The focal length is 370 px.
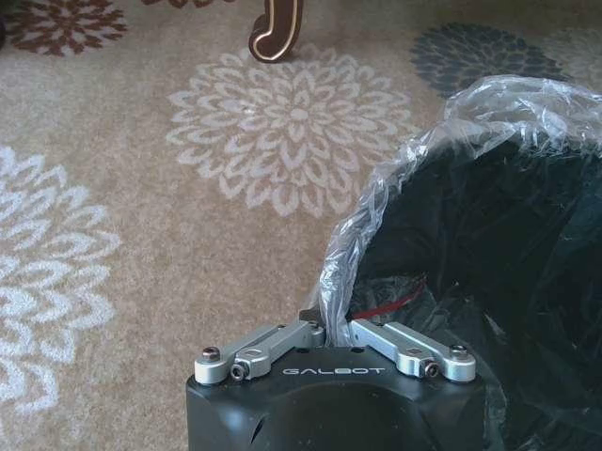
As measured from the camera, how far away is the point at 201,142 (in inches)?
23.60

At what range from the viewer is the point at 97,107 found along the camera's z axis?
2.008 feet

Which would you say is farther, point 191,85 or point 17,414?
point 191,85

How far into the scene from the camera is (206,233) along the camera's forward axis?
511 millimetres

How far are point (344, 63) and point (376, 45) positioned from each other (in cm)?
10.9

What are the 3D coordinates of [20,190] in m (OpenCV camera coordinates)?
(-0.394, -0.058, 0.512)

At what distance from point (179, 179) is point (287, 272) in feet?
0.720

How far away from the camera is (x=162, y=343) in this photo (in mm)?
427

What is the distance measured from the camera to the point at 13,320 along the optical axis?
1.379 ft

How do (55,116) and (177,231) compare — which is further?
(55,116)

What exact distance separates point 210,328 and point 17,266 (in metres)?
0.253

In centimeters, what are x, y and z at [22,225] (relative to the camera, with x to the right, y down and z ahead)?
(-37.0, -0.7, 48.4)

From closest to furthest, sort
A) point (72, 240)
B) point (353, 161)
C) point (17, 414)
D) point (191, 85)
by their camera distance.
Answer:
1. point (17, 414)
2. point (72, 240)
3. point (353, 161)
4. point (191, 85)

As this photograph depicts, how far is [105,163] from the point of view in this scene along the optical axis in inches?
21.82

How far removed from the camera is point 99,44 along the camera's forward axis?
70.0 cm

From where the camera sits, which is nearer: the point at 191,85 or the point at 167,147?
the point at 167,147

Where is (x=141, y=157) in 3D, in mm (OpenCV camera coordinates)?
(-248, -114, 568)

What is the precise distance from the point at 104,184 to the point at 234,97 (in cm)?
27.3

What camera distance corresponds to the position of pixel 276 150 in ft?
1.998

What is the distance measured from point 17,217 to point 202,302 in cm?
27.9

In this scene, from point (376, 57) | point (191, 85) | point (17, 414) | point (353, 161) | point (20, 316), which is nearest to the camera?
point (17, 414)

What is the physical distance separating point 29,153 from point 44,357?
31.7 cm

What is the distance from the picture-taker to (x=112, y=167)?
0.551m
